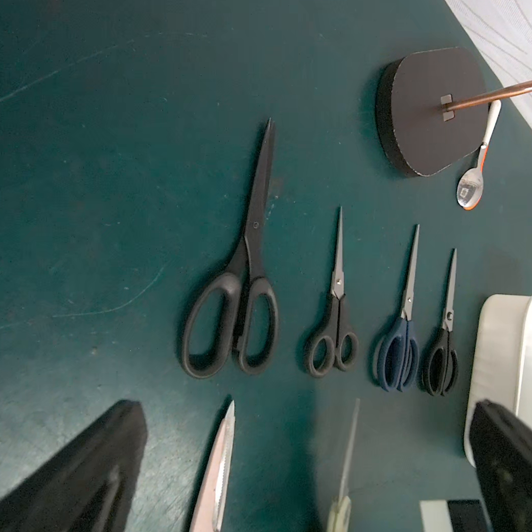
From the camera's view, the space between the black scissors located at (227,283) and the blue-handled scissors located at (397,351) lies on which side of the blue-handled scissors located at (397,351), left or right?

left

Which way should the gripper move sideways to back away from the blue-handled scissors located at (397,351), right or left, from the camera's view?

left

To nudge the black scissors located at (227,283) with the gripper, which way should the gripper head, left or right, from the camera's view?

left

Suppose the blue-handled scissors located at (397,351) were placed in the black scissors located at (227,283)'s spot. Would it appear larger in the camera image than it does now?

yes

